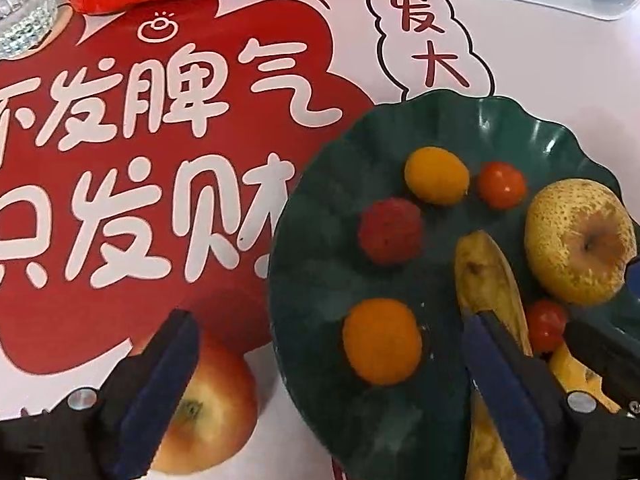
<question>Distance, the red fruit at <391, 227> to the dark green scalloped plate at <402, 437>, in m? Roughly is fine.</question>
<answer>~0.10 meters</answer>
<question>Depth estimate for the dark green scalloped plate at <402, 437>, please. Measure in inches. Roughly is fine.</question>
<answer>~7 inches</answer>
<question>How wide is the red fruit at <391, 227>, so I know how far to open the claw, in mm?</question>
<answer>~32 millimeters</answer>
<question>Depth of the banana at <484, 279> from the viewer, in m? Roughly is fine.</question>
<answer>~0.18 meters</answer>
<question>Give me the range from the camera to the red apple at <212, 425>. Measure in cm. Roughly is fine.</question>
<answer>~14 centimeters</answer>
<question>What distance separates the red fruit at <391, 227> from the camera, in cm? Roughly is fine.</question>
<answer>~20 centimeters</answer>
